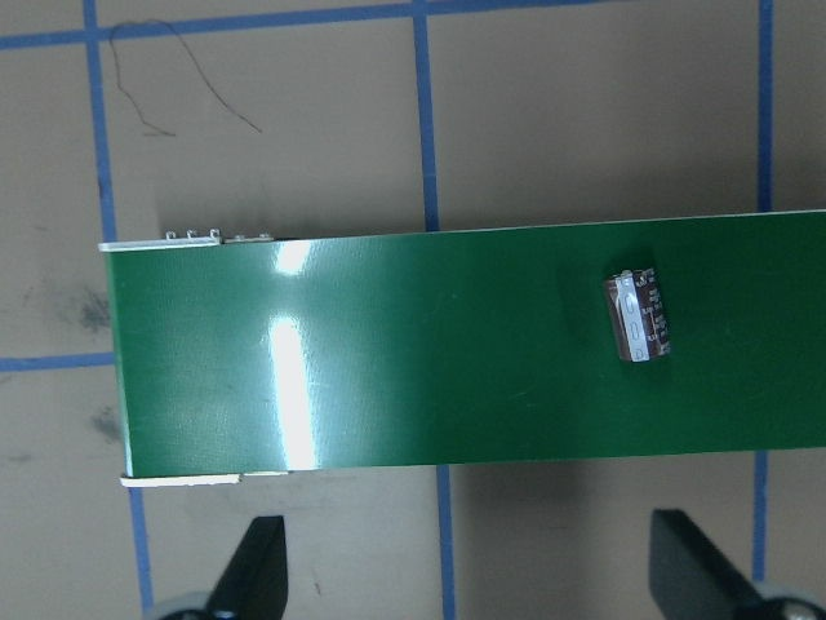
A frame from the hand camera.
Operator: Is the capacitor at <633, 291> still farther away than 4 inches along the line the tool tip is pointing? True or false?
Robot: true
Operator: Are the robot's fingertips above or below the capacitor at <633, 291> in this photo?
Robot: below
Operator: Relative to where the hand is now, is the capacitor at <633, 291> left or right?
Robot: right
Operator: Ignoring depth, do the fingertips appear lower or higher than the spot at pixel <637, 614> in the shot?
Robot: higher
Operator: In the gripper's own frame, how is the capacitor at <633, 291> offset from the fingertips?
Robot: 4.6 inches right, 1.9 inches up, 8.1 inches forward
